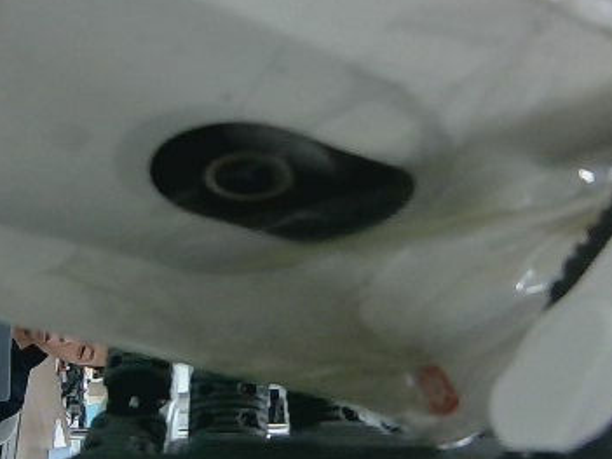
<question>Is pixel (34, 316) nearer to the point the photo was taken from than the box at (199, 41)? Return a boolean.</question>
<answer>false</answer>
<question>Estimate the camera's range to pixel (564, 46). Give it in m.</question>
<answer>I'd estimate 0.087 meters.</answer>
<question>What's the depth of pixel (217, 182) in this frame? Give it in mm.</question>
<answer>That's 97 millimeters.</answer>
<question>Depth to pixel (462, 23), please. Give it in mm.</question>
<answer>Depth: 84 millimeters.</answer>
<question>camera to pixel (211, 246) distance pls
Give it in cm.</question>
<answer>About 11.0 centimeters.</answer>
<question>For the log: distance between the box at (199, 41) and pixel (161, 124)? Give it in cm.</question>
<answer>Estimated: 1.3 centimeters.</answer>
